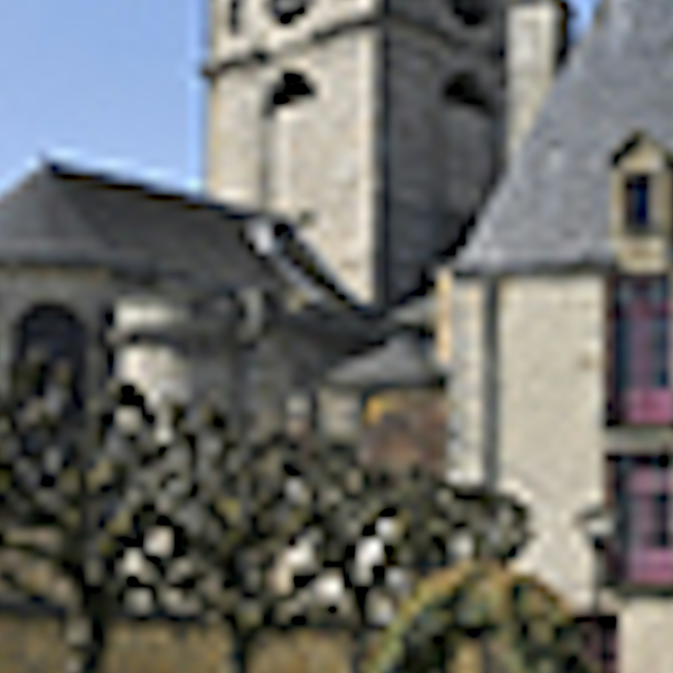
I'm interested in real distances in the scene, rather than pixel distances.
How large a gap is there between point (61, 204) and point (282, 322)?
4971 millimetres

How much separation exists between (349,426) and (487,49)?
1553cm

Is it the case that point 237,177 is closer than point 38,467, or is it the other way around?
point 38,467

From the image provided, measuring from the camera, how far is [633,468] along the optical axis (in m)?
28.5

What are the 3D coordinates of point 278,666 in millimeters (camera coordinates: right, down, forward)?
(-870, 4927, 28488)

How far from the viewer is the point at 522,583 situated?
1311 cm

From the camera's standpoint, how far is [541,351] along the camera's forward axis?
1156 inches

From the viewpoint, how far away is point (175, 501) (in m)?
22.8

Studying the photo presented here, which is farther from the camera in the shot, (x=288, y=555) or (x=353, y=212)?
(x=353, y=212)

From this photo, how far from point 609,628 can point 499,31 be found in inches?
827

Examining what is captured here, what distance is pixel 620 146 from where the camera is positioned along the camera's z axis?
29.6m

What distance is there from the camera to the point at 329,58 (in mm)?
43614

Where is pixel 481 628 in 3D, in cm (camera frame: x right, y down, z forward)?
(102, 206, 1339)

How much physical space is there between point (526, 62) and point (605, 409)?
307 inches

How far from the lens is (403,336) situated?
117 feet

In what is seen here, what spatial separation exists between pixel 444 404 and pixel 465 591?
18.5 m

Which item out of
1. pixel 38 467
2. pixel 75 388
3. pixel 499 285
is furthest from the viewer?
pixel 75 388

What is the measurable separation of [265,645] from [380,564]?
479 centimetres

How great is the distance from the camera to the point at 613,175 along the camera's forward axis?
1154 inches

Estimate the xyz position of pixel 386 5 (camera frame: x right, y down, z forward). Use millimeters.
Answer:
(1131, -7530, 42826)

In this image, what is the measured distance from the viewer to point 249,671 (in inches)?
1066

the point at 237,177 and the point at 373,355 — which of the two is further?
the point at 237,177

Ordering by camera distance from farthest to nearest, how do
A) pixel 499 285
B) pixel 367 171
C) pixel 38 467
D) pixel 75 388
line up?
pixel 367 171
pixel 75 388
pixel 499 285
pixel 38 467
